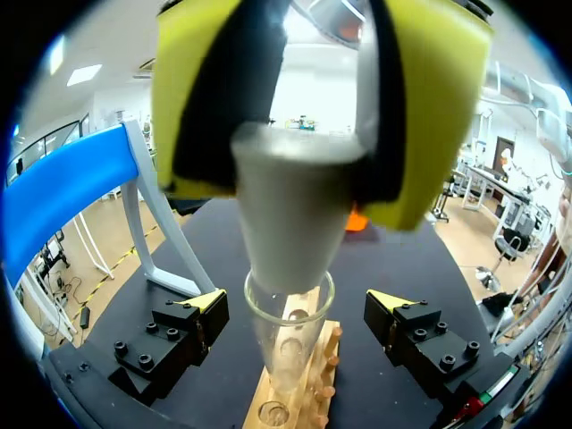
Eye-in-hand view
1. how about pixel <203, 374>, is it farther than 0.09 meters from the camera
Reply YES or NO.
YES
